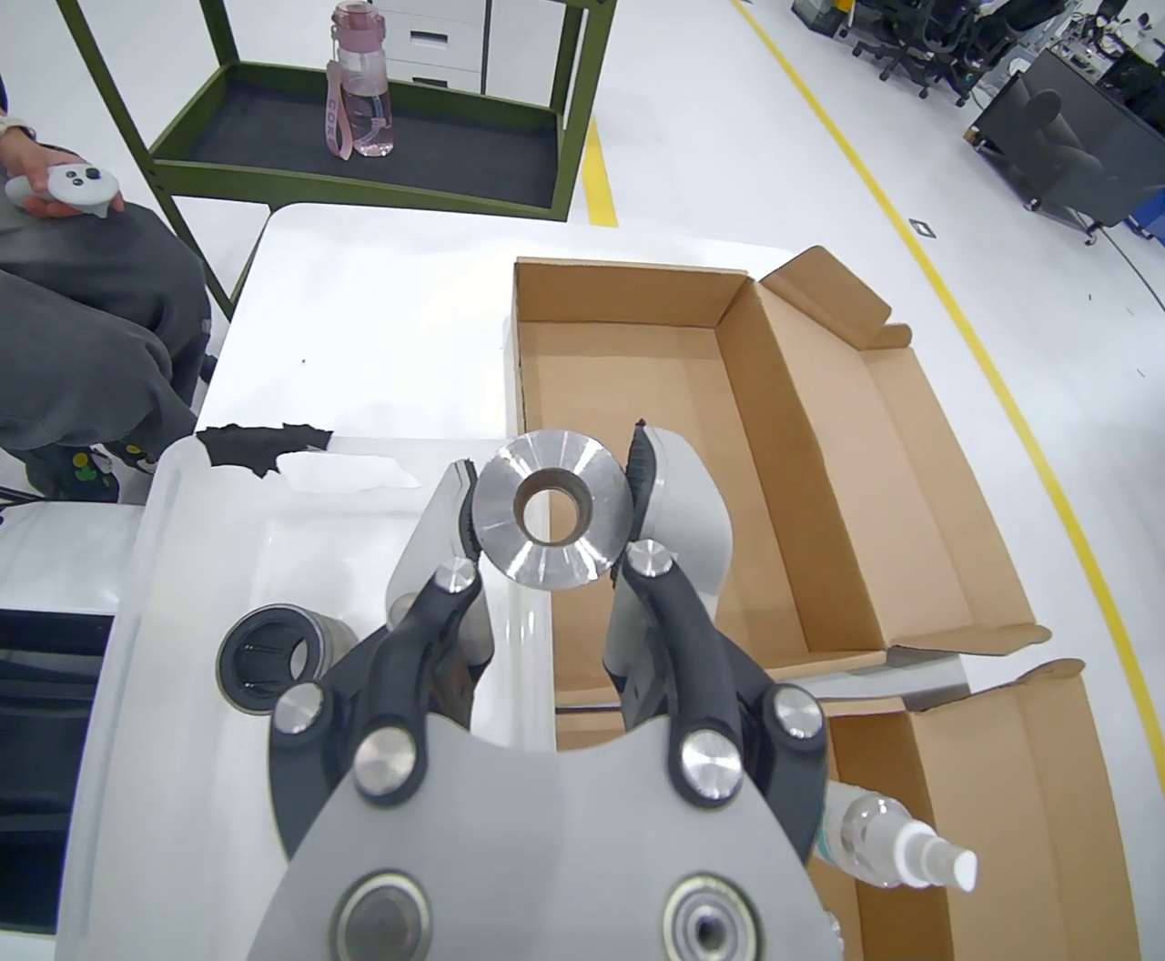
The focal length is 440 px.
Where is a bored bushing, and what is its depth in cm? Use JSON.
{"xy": [518, 551], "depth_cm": 11.0}
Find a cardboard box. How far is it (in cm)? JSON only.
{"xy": [638, 389], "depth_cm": 38.8}
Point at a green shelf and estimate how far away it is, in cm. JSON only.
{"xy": [365, 191], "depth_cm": 66.0}
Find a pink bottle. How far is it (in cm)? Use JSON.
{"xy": [361, 75], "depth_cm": 64.9}
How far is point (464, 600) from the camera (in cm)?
8.6
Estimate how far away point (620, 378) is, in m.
0.391
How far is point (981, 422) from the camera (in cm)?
131.7
